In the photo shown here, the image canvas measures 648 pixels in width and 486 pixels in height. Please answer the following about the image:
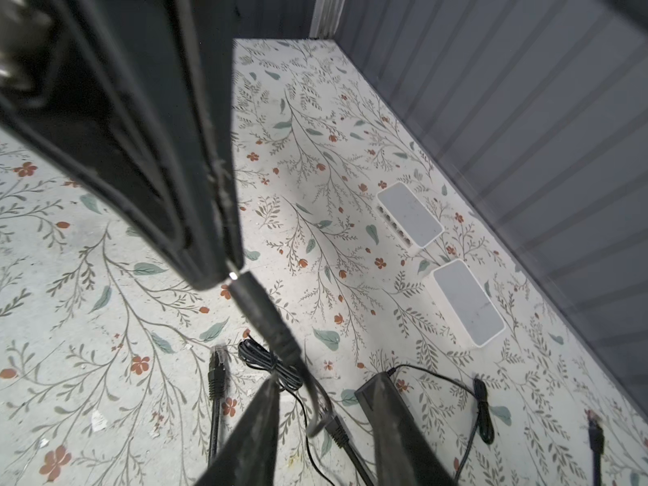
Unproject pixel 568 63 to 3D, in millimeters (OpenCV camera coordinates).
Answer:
(331, -227, 359)

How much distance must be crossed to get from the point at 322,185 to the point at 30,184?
339mm

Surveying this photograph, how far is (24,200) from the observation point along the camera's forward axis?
0.289m

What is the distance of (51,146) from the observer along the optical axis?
0.240 feet

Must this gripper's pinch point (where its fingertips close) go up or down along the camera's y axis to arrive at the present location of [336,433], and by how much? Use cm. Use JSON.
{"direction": "down", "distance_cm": 11.9}

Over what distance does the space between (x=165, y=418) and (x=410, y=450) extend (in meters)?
0.250

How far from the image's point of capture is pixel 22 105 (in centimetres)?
7.1

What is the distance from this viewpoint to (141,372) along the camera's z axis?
9.82 inches

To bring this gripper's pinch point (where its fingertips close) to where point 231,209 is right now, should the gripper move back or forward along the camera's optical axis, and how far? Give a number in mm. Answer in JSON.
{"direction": "back", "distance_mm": 19}

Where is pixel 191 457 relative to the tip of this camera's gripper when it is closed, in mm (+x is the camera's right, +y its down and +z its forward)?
(-110, 119, 137)

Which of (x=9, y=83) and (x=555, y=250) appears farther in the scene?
(x=555, y=250)

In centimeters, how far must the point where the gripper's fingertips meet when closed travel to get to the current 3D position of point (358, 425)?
22.4

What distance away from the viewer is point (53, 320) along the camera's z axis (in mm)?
249

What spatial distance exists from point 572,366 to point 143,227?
1.774ft

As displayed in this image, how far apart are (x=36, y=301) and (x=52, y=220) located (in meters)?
0.083

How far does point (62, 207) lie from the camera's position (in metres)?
0.296

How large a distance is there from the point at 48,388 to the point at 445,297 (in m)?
0.408

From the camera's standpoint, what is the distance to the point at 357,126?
1.692 feet

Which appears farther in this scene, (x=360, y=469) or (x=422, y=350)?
(x=422, y=350)

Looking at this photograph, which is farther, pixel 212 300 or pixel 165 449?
pixel 212 300

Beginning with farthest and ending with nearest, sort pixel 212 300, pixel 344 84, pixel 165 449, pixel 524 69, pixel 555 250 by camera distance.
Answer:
pixel 344 84 > pixel 555 250 > pixel 524 69 > pixel 212 300 > pixel 165 449

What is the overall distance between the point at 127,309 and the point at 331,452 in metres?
0.234

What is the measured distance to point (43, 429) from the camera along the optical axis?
216 millimetres

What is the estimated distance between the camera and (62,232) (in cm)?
28.5

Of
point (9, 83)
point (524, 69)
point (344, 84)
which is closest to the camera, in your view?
point (9, 83)

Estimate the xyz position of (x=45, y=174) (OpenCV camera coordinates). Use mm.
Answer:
(-312, -72, 307)

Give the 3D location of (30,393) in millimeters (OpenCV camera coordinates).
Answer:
(-234, 113, 223)
